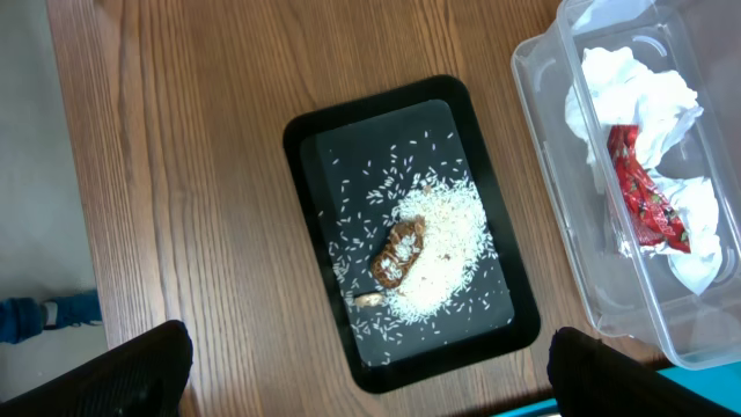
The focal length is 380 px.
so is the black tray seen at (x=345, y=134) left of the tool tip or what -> Yes
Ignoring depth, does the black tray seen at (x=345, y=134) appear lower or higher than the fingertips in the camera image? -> Higher
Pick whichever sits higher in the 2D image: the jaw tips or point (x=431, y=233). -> Point (x=431, y=233)
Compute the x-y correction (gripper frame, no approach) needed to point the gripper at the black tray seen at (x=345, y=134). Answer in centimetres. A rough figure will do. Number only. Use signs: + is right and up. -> -3, -3
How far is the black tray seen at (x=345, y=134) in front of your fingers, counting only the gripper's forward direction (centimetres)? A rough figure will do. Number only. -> 32
